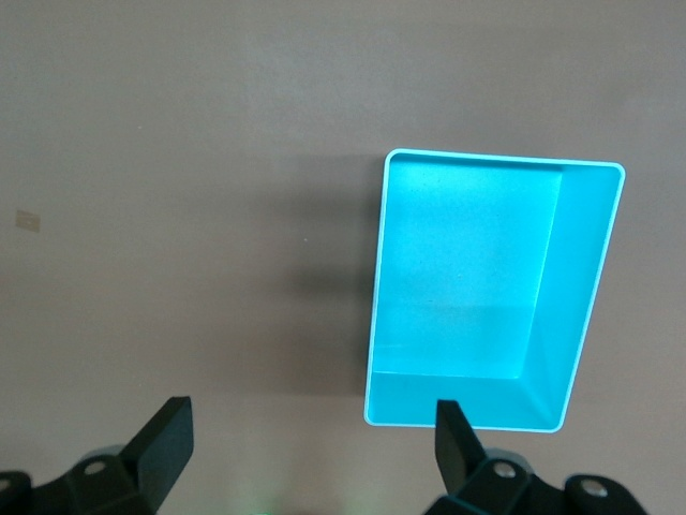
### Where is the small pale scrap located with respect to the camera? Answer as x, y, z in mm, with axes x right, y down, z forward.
-404, -49, 521

